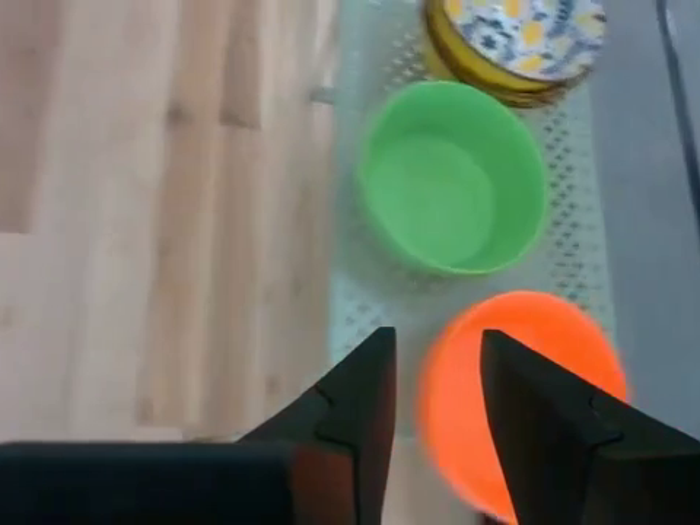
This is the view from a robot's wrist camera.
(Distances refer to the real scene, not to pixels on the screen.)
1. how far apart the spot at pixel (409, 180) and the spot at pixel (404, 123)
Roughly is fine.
4 cm or so.
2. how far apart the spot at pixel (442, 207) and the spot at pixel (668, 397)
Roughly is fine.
41 cm or so.
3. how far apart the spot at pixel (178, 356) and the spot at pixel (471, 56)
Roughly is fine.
31 cm or so.
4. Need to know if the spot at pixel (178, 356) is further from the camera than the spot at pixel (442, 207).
yes
